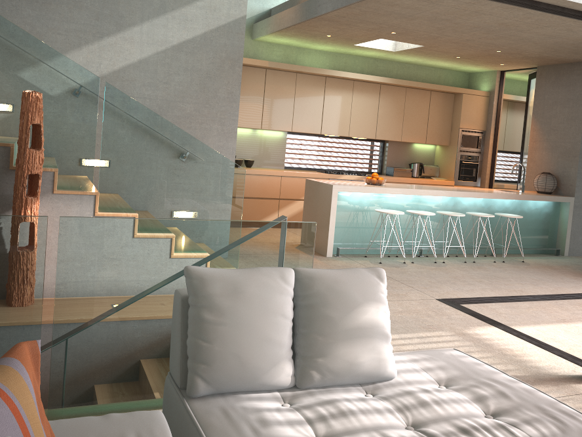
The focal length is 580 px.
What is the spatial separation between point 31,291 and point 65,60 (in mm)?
2472

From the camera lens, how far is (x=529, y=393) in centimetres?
261

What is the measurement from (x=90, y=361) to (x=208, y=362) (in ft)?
2.84

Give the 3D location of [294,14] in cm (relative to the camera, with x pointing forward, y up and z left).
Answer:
(759, 273, -5)

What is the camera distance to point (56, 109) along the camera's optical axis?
14.9 feet

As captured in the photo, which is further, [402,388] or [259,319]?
[402,388]

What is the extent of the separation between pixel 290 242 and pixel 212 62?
372cm

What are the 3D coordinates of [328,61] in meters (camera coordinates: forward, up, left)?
(9.72, 2.68, -0.64)

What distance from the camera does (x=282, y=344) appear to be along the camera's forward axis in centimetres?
243

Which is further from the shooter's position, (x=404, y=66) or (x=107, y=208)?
(x=404, y=66)

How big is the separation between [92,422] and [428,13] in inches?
230

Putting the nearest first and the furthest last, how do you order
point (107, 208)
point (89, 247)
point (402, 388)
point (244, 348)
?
point (244, 348) → point (402, 388) → point (89, 247) → point (107, 208)

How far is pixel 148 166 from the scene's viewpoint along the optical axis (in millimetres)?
4899

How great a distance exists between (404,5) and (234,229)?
4.12 metres

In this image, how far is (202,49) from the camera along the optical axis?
622 centimetres

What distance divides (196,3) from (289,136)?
395cm

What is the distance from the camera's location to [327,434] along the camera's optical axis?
7.06ft

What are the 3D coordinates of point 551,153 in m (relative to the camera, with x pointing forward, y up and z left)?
(9.17, 1.04, -4.13)

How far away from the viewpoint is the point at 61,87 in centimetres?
453

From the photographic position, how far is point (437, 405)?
2412 millimetres

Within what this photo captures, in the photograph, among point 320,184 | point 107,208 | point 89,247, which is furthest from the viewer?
point 320,184

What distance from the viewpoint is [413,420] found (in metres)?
2.31

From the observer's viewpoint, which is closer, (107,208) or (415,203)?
(107,208)
